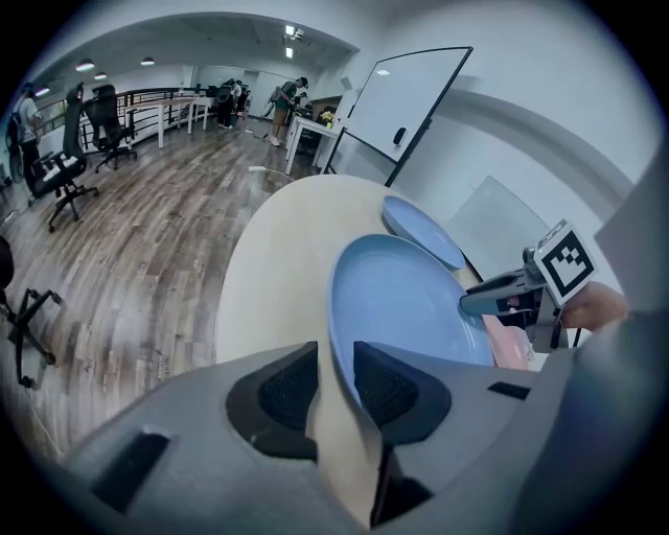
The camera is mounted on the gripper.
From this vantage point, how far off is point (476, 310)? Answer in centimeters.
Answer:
17.3
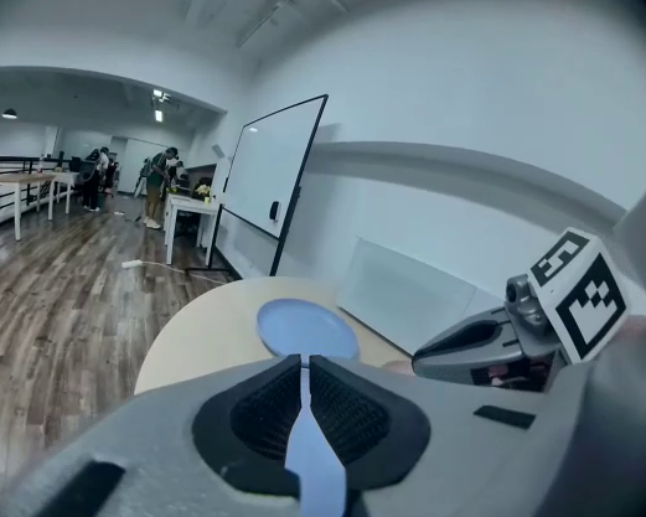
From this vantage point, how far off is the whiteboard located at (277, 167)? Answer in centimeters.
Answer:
111.7
